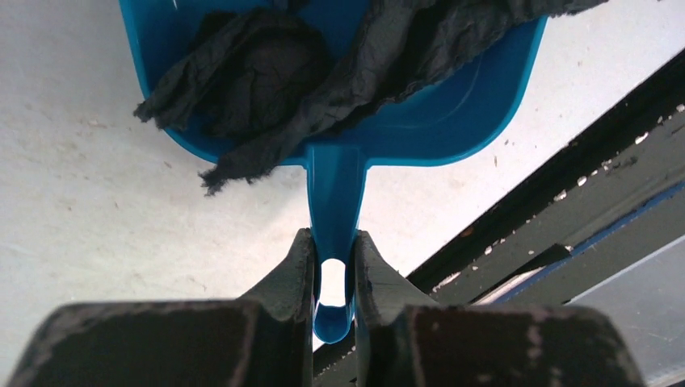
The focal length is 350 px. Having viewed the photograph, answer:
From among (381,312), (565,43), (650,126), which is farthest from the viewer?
(650,126)

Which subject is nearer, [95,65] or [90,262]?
[95,65]

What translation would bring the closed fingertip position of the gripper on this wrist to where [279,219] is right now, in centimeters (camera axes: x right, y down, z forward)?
(-3.2, -0.5, 3.1)

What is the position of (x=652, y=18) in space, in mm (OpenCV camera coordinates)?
(123, -71, 138)

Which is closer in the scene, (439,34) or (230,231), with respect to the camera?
(439,34)

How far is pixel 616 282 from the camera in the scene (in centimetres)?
27.3

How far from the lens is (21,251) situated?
0.551 ft

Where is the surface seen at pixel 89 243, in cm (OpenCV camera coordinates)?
(-12.7, 2.4, 17.1)

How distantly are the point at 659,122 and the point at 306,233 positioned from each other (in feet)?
0.607

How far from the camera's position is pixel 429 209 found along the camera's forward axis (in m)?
0.192

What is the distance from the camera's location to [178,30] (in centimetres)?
10.9

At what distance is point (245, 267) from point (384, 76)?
140 millimetres

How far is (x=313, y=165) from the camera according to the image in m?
0.117

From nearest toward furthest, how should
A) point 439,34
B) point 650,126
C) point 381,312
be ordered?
point 381,312, point 439,34, point 650,126

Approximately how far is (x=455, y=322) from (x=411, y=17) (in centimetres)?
9.4

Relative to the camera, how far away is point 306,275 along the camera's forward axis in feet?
0.308

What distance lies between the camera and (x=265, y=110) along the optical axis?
0.356 ft

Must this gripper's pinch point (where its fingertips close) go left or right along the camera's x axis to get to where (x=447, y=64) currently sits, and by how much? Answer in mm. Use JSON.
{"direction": "right", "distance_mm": 34}

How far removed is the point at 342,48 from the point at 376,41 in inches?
0.88

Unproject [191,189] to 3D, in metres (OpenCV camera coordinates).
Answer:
(-0.070, -0.002, 0.159)

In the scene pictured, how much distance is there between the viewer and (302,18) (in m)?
0.116

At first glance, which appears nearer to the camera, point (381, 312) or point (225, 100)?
point (381, 312)

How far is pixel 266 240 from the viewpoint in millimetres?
189

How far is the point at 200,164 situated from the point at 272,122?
59mm

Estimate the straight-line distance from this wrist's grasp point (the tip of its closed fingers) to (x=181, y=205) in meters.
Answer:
0.078

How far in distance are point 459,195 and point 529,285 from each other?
12.0cm

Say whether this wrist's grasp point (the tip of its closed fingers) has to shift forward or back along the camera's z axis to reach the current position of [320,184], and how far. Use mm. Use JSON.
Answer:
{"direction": "back", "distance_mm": 31}
